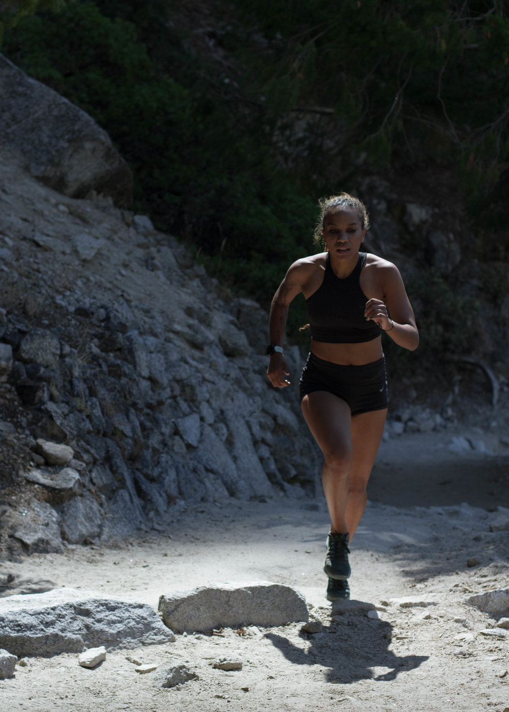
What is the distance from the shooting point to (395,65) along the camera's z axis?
1461 centimetres

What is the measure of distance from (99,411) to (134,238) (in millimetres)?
6583

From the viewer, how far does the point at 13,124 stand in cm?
1703

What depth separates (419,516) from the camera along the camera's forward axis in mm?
11695

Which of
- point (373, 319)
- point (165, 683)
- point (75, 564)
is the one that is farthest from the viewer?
point (75, 564)

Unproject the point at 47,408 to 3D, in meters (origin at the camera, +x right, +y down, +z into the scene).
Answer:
(-1.50, 0.38, 9.87)

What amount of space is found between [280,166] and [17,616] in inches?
586

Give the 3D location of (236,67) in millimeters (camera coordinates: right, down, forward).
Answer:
(-217, -3472, 16437)

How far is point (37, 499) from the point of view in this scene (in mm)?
8617

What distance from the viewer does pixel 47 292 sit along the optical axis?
40.5 feet

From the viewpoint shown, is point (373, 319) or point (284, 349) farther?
point (284, 349)

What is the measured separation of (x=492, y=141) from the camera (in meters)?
14.0

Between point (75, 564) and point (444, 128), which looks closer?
point (75, 564)

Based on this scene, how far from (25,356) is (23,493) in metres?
1.99

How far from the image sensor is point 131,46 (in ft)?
66.0

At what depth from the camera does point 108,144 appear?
17.3 m

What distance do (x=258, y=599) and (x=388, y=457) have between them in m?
15.1

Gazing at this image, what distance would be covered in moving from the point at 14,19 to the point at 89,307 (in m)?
4.03

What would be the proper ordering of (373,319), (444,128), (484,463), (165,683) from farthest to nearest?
(484,463)
(444,128)
(373,319)
(165,683)

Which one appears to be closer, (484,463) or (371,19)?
(371,19)

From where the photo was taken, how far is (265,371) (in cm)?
1623

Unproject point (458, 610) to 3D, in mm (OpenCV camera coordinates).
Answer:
(908, 1130, 6078)

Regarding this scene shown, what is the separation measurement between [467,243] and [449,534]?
20.8 m
